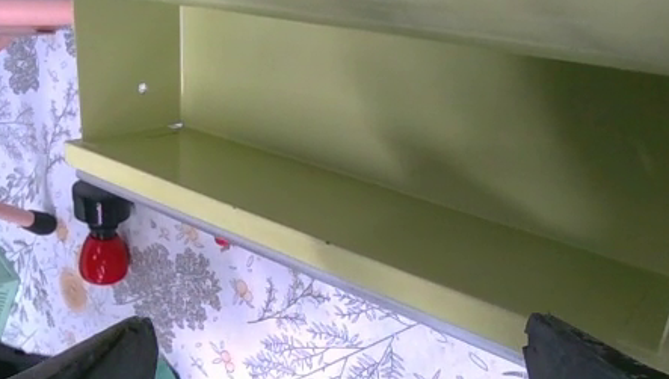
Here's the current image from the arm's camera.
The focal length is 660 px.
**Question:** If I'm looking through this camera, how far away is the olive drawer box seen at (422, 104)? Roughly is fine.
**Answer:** Close to 24 cm.

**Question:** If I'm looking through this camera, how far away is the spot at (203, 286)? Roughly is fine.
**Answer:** Close to 46 cm.

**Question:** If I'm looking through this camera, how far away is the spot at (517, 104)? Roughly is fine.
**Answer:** Close to 22 cm.

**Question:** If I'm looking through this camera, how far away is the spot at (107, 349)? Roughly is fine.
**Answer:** Close to 12 cm.

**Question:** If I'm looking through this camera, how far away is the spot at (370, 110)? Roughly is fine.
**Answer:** Close to 25 cm.

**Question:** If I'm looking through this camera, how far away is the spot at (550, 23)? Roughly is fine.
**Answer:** Close to 11 cm.

